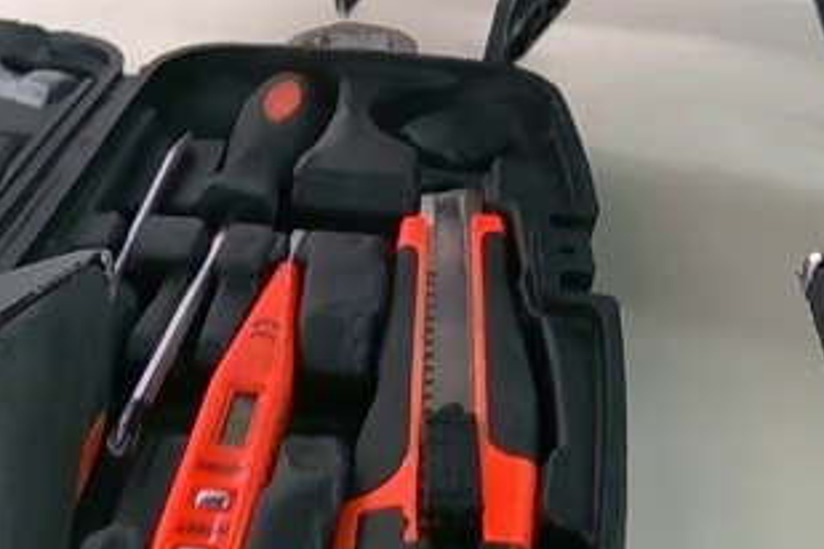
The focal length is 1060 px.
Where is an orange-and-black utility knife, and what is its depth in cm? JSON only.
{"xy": [441, 513], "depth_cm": 19.7}
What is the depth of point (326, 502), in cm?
19.8
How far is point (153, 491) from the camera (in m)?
0.206
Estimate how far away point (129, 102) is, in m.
0.324
